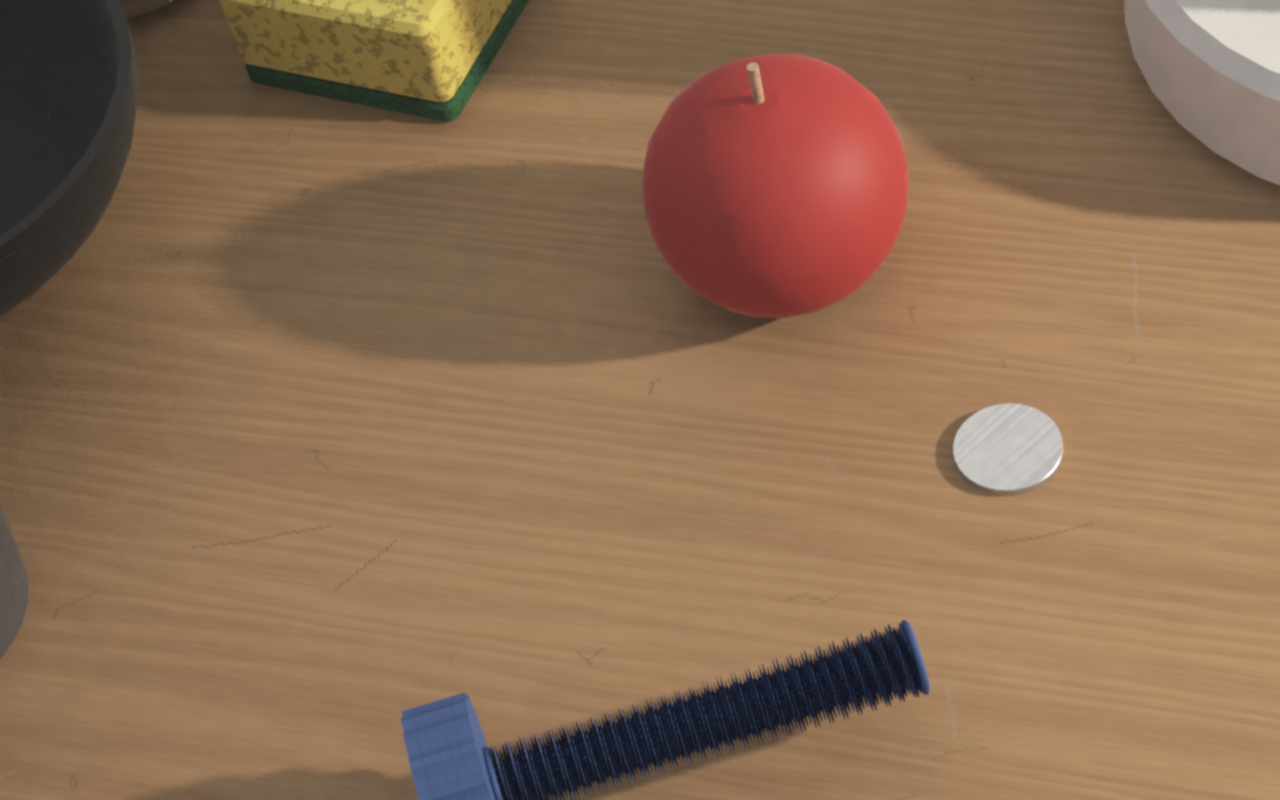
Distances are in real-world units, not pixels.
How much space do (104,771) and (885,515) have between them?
0.573 feet

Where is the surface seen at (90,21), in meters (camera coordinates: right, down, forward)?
(-0.136, -0.094, 0.681)

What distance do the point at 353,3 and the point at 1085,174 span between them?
0.596ft

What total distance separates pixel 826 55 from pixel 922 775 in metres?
0.21

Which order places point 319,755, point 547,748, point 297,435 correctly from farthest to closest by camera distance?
point 297,435 → point 319,755 → point 547,748

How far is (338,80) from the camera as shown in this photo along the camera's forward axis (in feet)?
2.26

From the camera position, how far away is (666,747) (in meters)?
0.54

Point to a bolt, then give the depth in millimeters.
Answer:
[661, 734], 535 millimeters

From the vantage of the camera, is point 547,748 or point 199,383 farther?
point 199,383

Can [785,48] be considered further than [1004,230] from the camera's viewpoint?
Yes

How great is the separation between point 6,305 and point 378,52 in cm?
11.0

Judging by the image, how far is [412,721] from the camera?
53.3cm

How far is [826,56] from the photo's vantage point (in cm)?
67.7

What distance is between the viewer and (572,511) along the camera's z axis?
0.60 meters

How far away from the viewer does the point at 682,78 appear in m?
0.68

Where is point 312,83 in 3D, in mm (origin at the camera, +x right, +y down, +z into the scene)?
(-83, -80, 694)

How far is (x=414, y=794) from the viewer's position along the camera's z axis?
0.56 metres

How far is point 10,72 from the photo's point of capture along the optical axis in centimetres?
70.3
